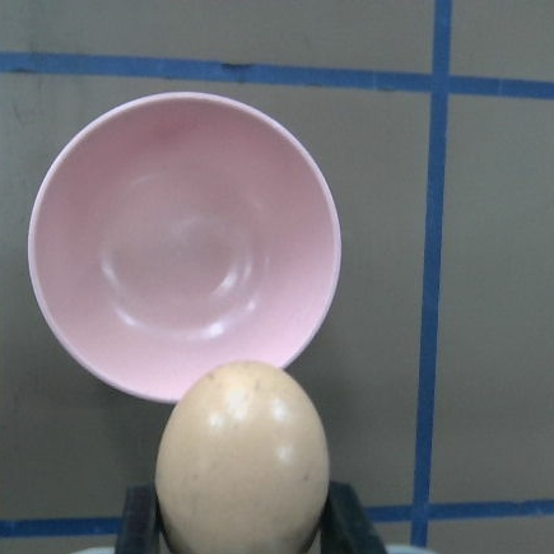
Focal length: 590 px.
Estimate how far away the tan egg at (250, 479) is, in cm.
14.5
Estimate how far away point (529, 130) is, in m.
0.325
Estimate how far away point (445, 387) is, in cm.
33.0
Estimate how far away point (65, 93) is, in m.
0.296
